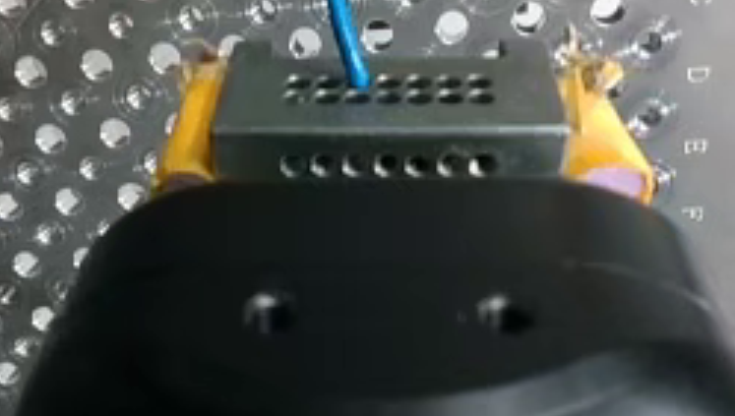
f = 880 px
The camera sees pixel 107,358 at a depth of 0.07 m.
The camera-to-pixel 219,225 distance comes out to 0.08 m.
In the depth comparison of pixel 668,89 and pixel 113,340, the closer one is pixel 113,340.
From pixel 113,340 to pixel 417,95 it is 0.05 m.
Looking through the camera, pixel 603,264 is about 0.08 m away.
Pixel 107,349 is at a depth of 0.07 m.
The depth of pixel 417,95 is 0.11 m.
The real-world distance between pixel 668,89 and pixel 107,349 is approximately 0.20 m.
